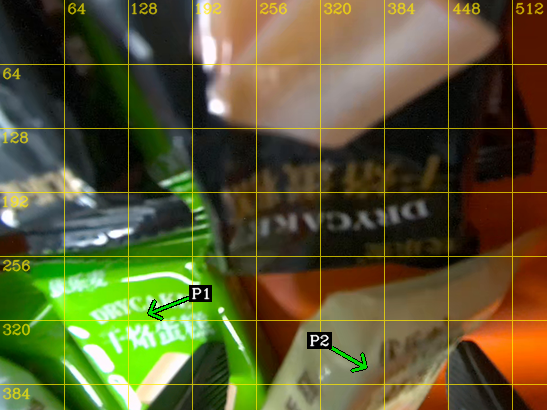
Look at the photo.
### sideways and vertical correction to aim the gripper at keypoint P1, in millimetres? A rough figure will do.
45 millimeters left and 17 millimeters up

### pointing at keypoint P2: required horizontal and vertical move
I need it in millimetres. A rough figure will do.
3 millimeters right and 27 millimeters up

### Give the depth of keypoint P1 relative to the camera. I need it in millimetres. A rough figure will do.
89 millimeters

